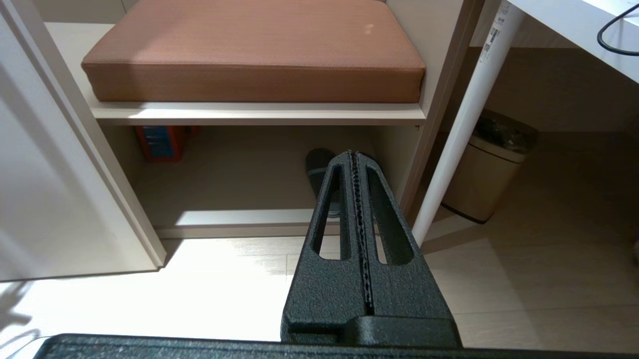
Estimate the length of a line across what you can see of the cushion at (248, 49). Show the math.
Real span ≈ 66.7 cm
Edges: (92, 49), (416, 51)
Apparent span = √((416 − 92)² + (51 − 49)²) = 324 px
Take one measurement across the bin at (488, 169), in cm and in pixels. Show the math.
Real span ≈ 32.6 cm
Edges: (467, 218), (512, 119)
Apparent span = √((512 − 467)² + (218 − 119)²) = 109 px
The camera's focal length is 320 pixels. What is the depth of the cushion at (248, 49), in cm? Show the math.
Depth = focal length × real span / apparent span = 320 × 66.7 / 324 = 65.9 cm
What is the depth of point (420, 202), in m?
1.005
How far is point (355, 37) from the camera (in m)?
0.730
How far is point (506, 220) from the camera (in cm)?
102.4
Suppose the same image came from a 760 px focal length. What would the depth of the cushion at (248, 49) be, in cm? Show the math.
Depth = focal length × real span / apparent span = 760 × 66.7 / 324 = 156.5 cm
